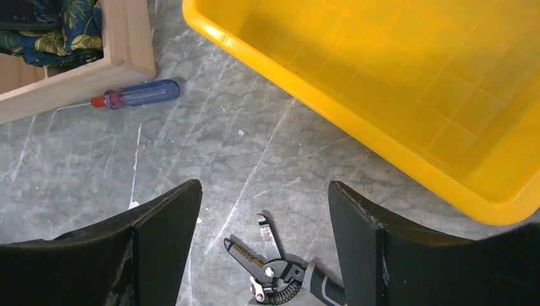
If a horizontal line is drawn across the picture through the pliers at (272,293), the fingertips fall above it.
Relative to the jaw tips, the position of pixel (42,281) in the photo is lower.
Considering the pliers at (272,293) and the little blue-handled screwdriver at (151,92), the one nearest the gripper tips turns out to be the pliers.
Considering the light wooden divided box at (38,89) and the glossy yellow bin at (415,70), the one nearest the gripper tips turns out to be the glossy yellow bin.
